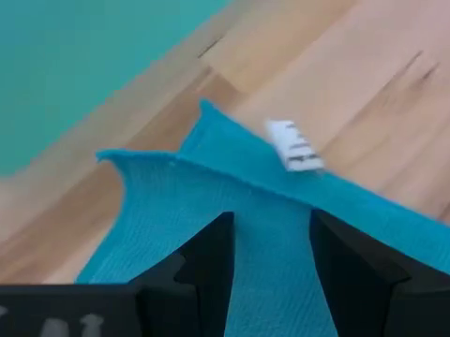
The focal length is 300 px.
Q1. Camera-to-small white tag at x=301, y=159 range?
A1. Maybe 13.3 cm.

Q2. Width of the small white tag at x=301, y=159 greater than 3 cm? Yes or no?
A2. No

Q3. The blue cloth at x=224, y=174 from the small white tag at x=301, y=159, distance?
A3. They're about 3.4 cm apart.

